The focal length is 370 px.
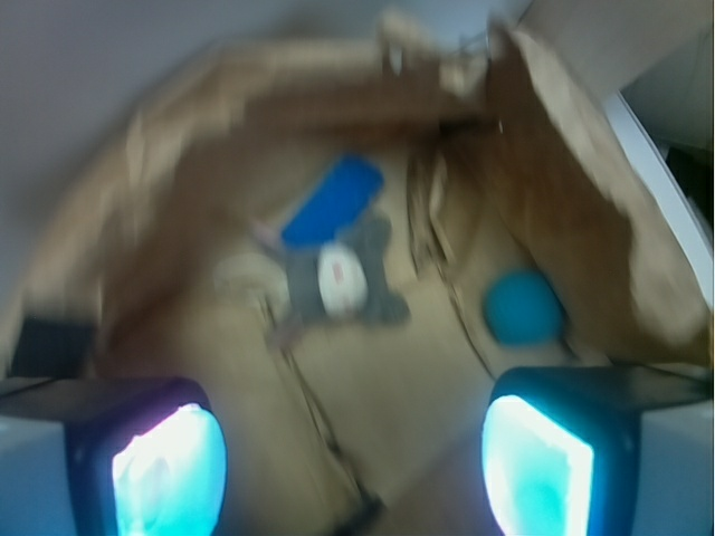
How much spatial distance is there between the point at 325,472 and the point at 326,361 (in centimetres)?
6.1

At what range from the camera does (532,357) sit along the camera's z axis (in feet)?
0.667

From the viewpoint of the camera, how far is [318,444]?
0.203 m

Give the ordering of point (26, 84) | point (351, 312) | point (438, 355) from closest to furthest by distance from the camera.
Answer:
point (26, 84) < point (351, 312) < point (438, 355)

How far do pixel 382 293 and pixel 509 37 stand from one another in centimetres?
12.6

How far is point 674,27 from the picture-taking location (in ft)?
0.471

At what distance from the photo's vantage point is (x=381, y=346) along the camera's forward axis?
0.214 m

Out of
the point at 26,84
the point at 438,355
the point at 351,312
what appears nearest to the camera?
the point at 26,84

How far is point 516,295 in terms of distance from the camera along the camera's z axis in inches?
7.43

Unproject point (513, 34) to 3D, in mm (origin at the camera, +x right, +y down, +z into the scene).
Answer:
(45, -63, 92)

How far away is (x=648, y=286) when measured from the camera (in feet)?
0.331

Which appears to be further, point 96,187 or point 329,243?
point 329,243

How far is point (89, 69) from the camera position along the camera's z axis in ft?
0.358

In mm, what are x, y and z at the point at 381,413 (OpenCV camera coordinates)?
(23, 81, 211)

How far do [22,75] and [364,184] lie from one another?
0.479 ft

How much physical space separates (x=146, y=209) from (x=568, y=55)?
0.246m

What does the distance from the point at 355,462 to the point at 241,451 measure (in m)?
0.065

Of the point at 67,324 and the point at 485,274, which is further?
the point at 485,274

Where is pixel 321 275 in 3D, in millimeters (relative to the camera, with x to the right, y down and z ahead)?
(-9, 1, 175)

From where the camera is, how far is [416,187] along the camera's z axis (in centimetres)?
20.7

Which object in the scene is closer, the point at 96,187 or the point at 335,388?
the point at 96,187

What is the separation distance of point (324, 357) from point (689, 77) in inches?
15.58

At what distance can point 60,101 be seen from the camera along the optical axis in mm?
112
